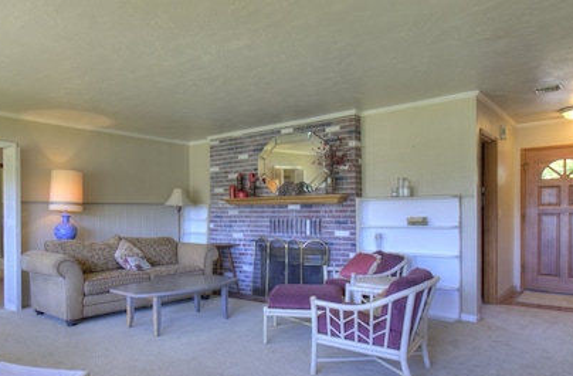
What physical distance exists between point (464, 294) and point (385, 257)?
940 millimetres

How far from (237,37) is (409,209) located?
113 inches

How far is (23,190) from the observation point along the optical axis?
4.95 metres

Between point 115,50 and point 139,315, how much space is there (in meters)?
2.77

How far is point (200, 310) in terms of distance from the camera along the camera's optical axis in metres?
4.80

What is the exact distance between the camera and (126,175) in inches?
242

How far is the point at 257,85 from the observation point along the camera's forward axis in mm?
4149

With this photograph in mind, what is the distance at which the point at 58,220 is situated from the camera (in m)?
5.30

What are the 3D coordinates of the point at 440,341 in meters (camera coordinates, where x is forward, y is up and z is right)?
(3.79, -1.34, 1.32)

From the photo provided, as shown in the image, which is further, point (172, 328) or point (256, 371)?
point (172, 328)

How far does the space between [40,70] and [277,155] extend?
3093mm

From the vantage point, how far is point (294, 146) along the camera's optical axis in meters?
5.71

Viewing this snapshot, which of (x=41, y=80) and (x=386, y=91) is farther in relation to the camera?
(x=386, y=91)

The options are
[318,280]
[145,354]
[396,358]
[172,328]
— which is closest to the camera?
[396,358]

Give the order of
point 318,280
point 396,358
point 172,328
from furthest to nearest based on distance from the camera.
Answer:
point 318,280, point 172,328, point 396,358

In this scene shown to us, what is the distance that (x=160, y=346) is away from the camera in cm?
341

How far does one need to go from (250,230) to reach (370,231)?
1.73 meters

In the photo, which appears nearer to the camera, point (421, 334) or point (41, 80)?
point (421, 334)

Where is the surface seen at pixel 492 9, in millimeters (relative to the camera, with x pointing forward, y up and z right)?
(2803, 1033, 1192)

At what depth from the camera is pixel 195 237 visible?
6.78 m

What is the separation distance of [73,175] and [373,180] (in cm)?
362

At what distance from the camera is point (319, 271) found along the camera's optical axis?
538 cm

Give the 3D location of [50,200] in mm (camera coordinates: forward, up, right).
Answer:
(5028, -153, -2901)
